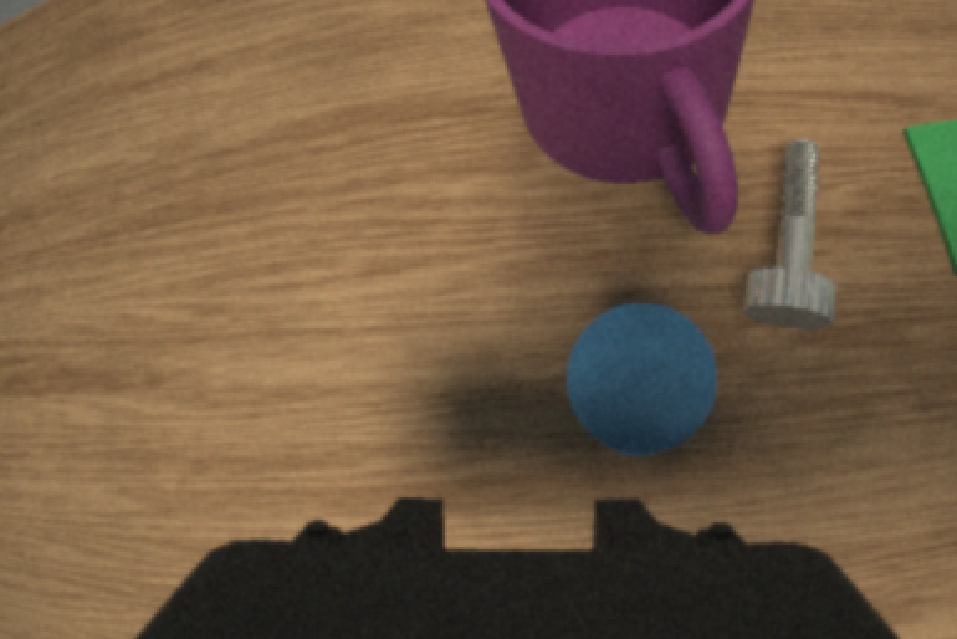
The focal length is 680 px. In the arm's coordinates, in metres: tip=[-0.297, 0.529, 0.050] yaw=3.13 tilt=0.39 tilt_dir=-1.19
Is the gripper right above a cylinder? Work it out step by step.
Cylinder: pixel (642, 379)
Going straight down, the gripper lands at: (554, 507)
Gap right in the picture ≈ 0.028 m
Gap up in the picture ≈ 0.034 m
Picture right, in the arm's axes = (cos(yaw), sin(yaw)) = (cos(3.13), sin(3.13)) = (-1.000, 0.012)
Picture up, in the arm's axes = (-sin(yaw), cos(yaw)) = (-0.012, -1.000)
Move = gap right × picture right + gap up × picture up = 0.028 × (-1.000, 0.012) + 0.034 × (-0.012, -1.000) = (-0.028, -0.034) m
Goal = tip + move = (-0.297, 0.529) + (-0.028, -0.034) = (-0.325, 0.495) m
Distance to move = √((-0.028)² + (-0.034)²) = 0.044 m
Lined up (within 0.02 m)? 0.044 ≥ 0.02, so no
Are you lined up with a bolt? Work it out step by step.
Bolt: pixel (789, 284)
Going straight down, the gripper lands at: (554, 507)
Gap right in the picture ≈ 0.072 m
Gap up in the picture ≈ 0.065 m
Picture right, in the arm's axes = (cos(yaw), sin(yaw)) = (cos(3.13), sin(3.13)) = (-1.000, 0.012)
Picture up, in the arm's axes = (-sin(yaw), cos(yaw)) = (-0.012, -1.000)
Move = gap right × picture right + gap up × picture up = 0.072 × (-1.000, 0.012) + 0.065 × (-0.012, -1.000) = (-0.073, -0.064) m
Goal = tip + move = (-0.297, 0.529) + (-0.073, -0.064) = (-0.370, 0.465) m
Distance to move = √((-0.073)² + (-0.064)²) = 0.097 m
Lined up (within 0.02 m)? 0.097 ≥ 0.02, so no
